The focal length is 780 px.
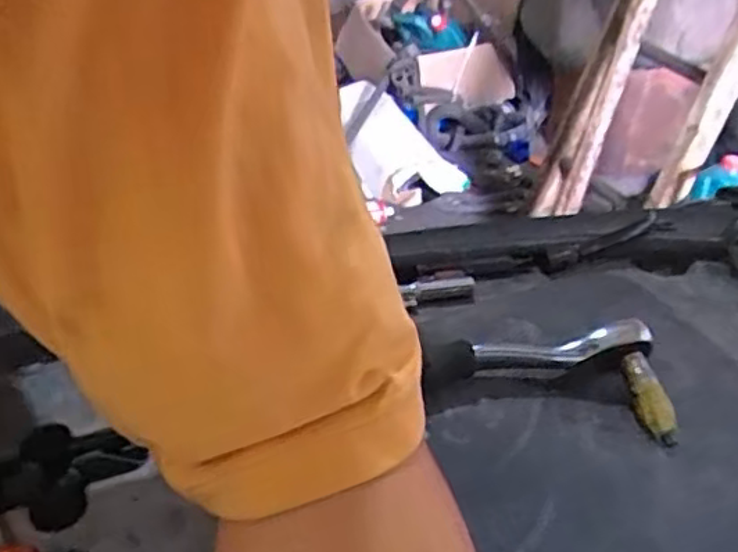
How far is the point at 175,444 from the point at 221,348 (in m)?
0.039

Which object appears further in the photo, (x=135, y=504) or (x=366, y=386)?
(x=135, y=504)

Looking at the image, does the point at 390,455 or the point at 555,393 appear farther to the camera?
the point at 555,393

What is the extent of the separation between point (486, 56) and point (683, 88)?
687mm

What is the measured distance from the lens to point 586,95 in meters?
1.838

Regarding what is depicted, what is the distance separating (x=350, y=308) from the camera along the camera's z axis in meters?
0.221

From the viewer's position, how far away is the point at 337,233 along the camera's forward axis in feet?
0.732

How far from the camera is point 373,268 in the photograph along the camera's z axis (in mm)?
234

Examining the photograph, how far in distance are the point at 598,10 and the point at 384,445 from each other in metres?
2.018

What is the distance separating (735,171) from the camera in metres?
1.679

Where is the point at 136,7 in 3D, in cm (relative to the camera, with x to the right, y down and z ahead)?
(-5.4, -6.2, 17.9)

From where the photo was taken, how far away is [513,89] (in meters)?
2.629

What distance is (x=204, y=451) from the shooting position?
22.3cm

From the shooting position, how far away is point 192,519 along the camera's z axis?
32.2cm

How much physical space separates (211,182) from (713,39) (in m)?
2.020

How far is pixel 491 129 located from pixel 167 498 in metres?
2.329

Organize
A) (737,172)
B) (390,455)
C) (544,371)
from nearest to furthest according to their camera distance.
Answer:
(390,455), (544,371), (737,172)

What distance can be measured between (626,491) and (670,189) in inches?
59.67

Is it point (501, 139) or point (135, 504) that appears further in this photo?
point (501, 139)

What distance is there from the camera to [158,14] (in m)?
0.181

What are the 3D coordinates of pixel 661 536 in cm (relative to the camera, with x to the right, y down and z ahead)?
(11.5, 10.3, 30.6)

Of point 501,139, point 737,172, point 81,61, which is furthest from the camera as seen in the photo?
point 501,139

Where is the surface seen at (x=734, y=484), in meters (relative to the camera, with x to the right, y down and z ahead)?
(0.151, 0.086, 0.321)
